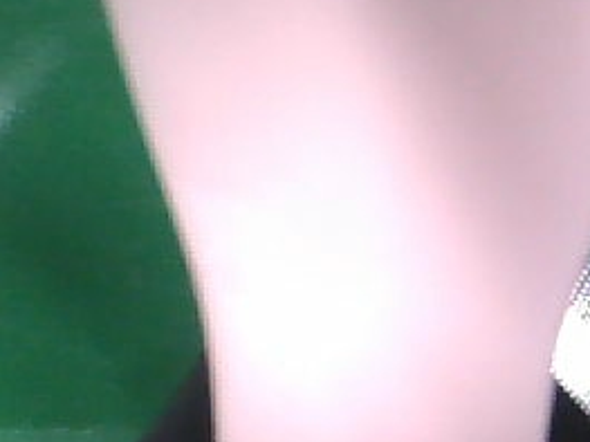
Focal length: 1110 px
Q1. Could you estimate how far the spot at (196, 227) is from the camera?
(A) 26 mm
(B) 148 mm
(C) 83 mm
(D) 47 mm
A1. C

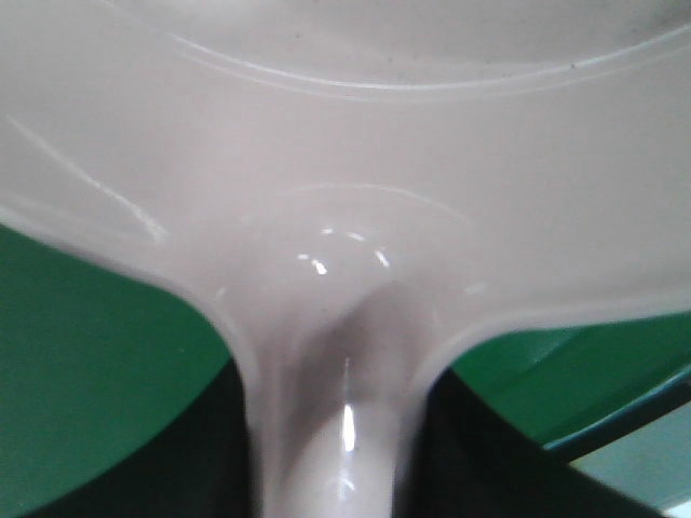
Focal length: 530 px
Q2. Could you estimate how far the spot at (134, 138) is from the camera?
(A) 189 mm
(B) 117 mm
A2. B

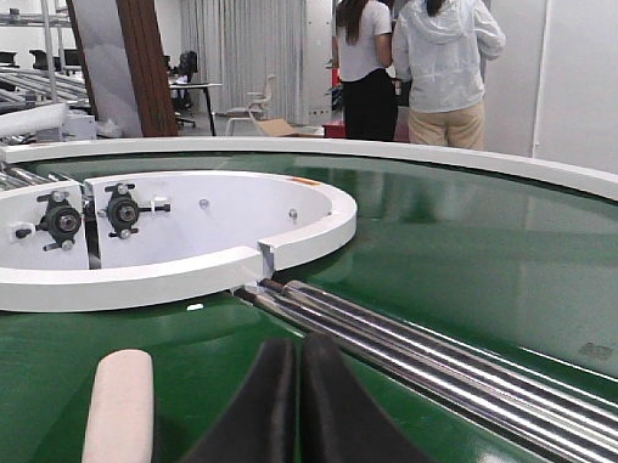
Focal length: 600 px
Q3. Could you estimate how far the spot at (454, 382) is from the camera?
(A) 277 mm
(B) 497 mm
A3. B

